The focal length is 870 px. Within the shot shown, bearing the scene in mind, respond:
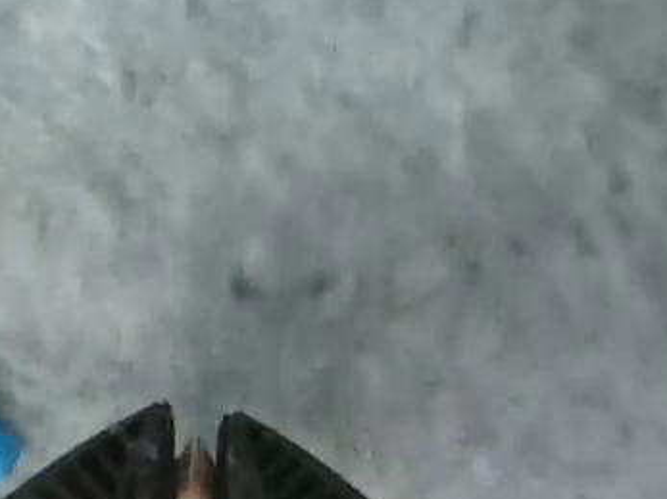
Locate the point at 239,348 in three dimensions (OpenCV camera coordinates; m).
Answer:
(-0.013, 0.014, 0.123)

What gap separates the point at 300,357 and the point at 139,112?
4.1 cm

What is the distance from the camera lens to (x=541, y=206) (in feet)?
0.40

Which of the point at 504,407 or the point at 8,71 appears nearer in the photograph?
the point at 8,71

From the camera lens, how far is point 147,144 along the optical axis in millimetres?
113

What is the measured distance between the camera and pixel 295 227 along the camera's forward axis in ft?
0.39

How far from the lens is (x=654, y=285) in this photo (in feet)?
0.41

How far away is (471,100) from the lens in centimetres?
11.6

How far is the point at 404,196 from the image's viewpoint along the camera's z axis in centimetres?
11.9

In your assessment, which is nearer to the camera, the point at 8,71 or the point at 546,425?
the point at 8,71

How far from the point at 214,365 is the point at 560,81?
5.9 cm

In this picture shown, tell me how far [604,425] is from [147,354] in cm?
6.7

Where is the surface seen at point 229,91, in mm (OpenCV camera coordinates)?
(-13, -20, 112)

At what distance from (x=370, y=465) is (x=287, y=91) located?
0.185 ft

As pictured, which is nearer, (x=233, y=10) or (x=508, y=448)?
(x=233, y=10)

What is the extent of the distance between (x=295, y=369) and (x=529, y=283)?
0.113 ft

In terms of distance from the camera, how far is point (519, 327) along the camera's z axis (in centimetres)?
12.6

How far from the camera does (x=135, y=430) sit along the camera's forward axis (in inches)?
4.32

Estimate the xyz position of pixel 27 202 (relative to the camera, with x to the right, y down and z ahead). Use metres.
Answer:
(-0.041, -0.006, 0.113)

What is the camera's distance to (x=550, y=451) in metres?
0.13
